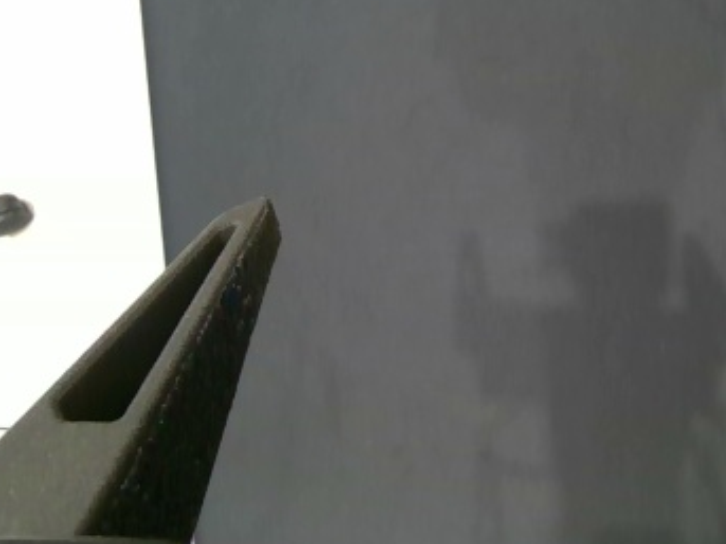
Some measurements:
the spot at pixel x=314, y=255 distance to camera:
14.5 inches
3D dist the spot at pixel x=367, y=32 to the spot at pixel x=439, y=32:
1.5 inches
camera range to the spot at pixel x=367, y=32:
13.5 inches
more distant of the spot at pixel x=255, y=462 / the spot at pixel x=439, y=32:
the spot at pixel x=255, y=462
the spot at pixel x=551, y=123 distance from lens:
12.5 inches
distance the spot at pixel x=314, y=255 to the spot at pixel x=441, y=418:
4.2 inches
